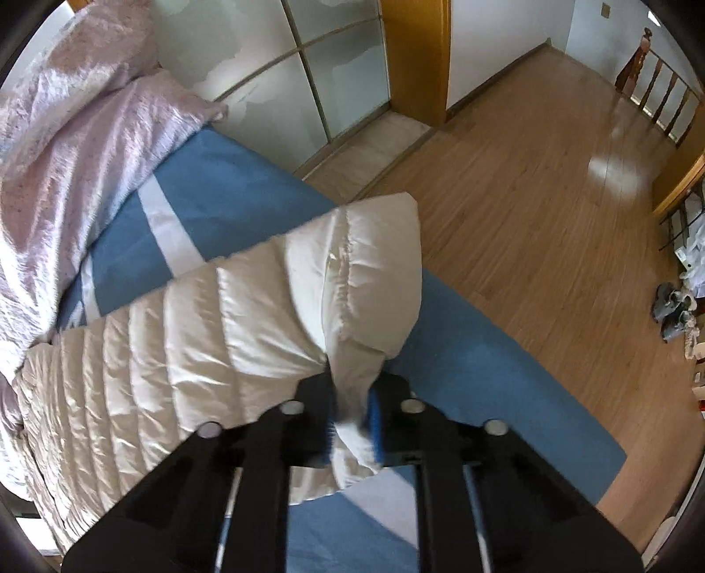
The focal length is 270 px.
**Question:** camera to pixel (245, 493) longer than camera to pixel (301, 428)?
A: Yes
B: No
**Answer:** B: No

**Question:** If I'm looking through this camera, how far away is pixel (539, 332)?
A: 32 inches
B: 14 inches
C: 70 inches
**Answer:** A: 32 inches

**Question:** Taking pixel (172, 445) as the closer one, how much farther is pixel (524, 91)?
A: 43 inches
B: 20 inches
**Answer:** A: 43 inches

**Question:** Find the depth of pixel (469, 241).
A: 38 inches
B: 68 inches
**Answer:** A: 38 inches

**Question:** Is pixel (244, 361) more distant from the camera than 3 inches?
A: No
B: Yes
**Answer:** B: Yes

